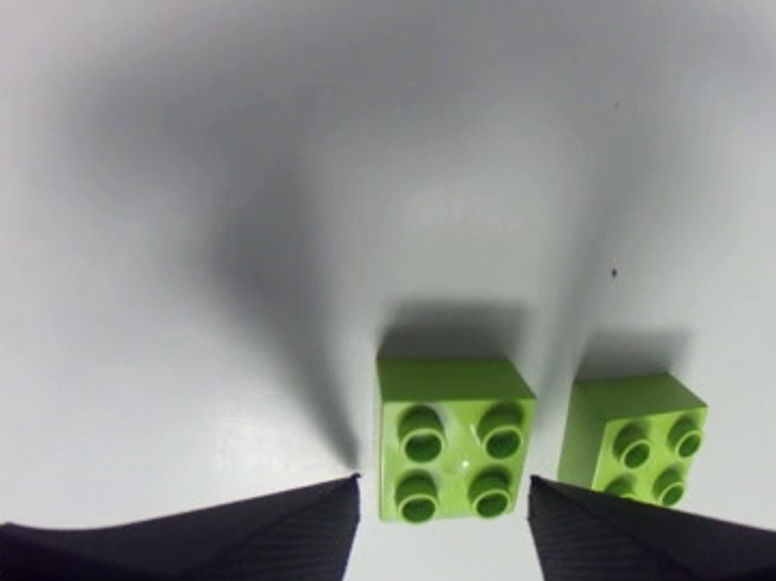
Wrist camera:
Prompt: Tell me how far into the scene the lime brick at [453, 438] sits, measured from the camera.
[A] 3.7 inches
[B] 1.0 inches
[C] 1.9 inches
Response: A

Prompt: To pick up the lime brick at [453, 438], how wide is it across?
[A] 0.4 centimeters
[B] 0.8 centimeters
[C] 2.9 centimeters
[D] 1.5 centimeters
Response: C

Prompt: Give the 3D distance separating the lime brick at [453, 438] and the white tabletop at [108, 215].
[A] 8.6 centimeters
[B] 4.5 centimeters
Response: A

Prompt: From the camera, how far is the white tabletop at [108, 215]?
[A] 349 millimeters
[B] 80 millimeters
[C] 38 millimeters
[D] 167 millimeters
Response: B

